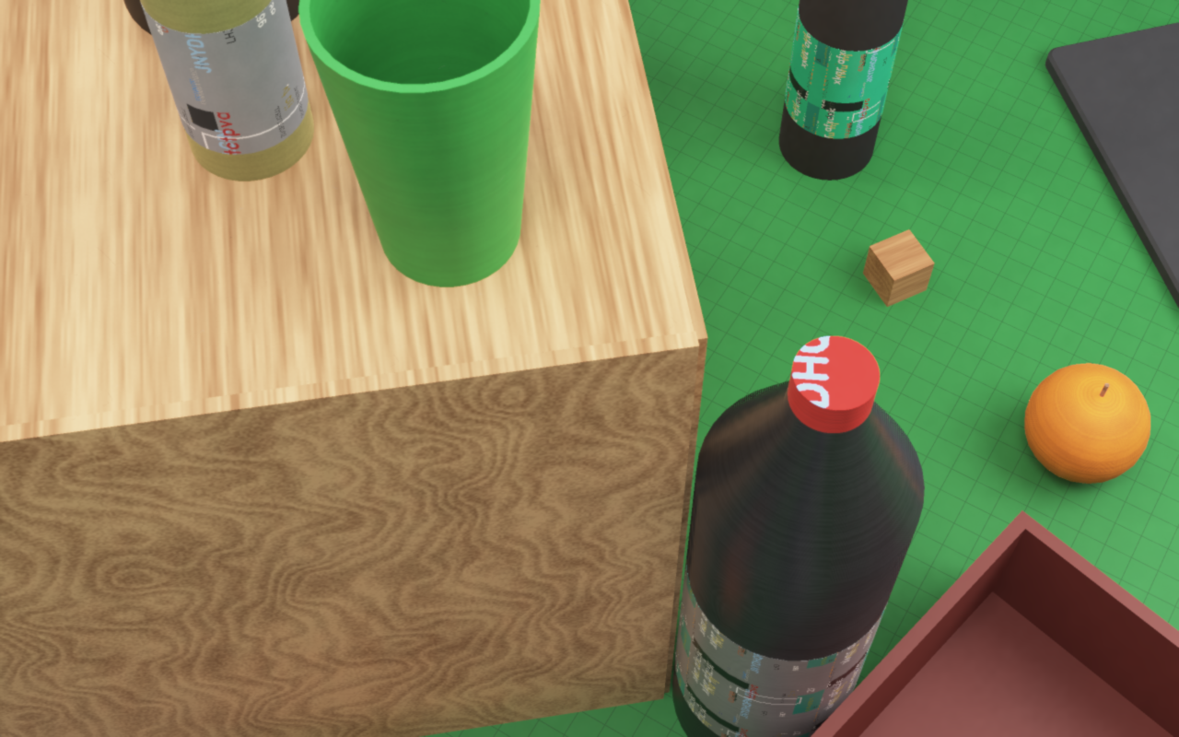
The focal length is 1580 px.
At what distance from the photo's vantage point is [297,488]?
56.0 cm

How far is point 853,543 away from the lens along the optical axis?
57.9 cm

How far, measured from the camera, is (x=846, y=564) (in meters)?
0.583

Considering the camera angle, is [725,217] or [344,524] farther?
[725,217]

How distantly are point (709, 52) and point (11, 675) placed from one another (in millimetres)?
601

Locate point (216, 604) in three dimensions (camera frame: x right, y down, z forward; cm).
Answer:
(-14.9, 9.4, 63.0)

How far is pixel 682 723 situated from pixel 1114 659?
0.712 ft

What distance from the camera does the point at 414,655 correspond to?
2.315 ft

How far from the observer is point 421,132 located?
1.487 ft

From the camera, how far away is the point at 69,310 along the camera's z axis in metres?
0.531

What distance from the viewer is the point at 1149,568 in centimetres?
84.2

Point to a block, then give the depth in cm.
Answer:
(898,268), 91.3 cm

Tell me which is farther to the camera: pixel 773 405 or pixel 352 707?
pixel 352 707

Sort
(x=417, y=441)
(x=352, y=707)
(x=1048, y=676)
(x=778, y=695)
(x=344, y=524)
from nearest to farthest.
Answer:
(x=417, y=441) → (x=344, y=524) → (x=778, y=695) → (x=352, y=707) → (x=1048, y=676)

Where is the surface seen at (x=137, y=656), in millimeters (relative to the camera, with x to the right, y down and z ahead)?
(-189, 120, 660)

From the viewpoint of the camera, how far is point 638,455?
0.580m

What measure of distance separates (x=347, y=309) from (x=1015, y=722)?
44.4cm

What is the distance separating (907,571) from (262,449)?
42.5cm
